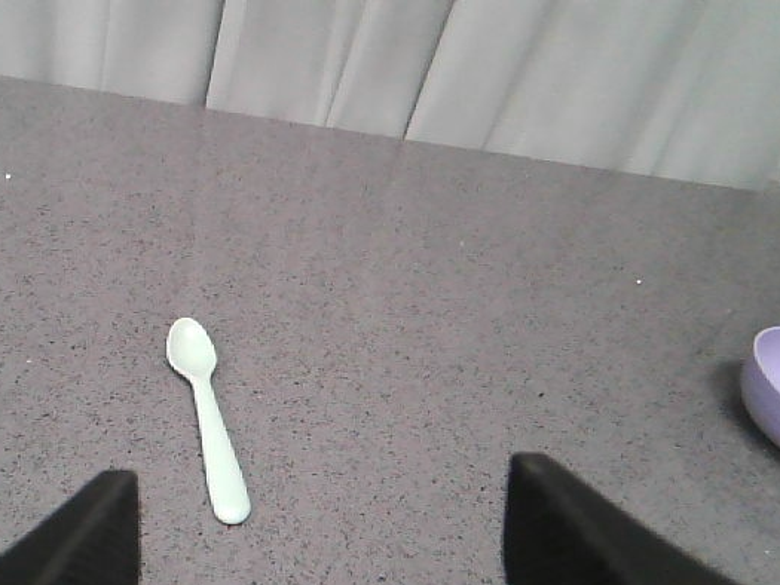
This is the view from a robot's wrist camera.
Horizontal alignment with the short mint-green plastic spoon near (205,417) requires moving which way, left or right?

left

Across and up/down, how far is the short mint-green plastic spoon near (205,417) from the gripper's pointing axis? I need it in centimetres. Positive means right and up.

-7, -15

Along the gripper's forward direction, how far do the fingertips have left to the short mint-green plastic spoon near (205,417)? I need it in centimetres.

31

